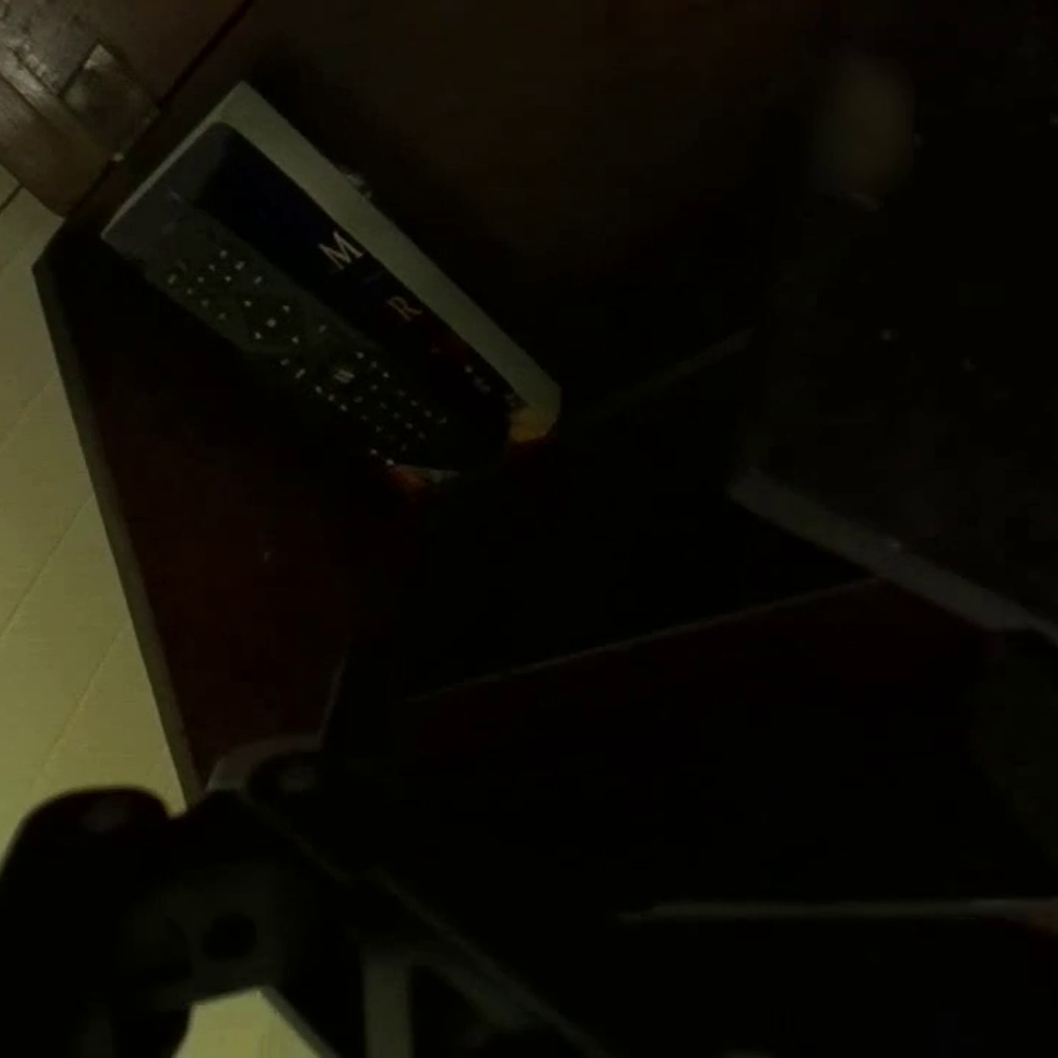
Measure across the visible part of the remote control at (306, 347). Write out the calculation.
Real size ≈ 16.4 cm
Opposite edges: (152, 238), (469, 463)
Size in the image = √((469 − 152)² + (463 − 238)²) = 389 px
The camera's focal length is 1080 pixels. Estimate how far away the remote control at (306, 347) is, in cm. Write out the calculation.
Distance = focal length × real size / size in the image = 1080 × 16.4 / 389 = 45.5 cm
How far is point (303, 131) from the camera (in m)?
0.437
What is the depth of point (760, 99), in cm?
37.6
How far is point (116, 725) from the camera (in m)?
0.932
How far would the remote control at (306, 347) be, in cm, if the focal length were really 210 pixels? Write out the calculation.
Distance = focal length × real size / size in the image = 210 × 16.4 / 389 = 8.9 cm
